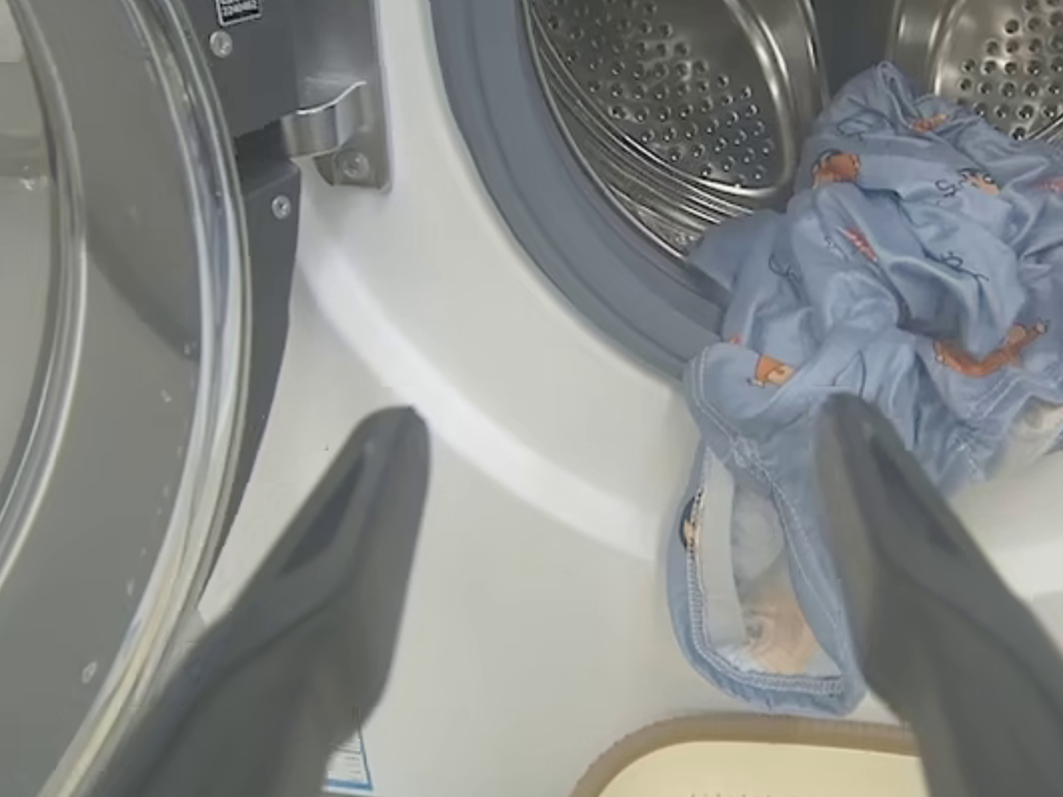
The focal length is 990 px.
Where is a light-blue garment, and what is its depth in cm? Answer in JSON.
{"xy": [919, 301], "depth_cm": 38.2}
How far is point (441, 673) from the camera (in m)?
0.486
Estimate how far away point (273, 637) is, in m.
0.078
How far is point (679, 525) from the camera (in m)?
0.404
